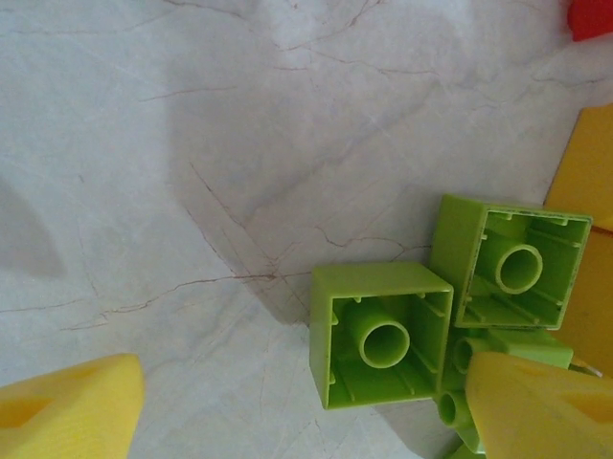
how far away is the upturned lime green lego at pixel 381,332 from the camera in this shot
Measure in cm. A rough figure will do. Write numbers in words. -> ten centimetres
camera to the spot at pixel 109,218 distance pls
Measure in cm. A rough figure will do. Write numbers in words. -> ten centimetres
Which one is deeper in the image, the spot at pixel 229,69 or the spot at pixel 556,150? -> the spot at pixel 556,150
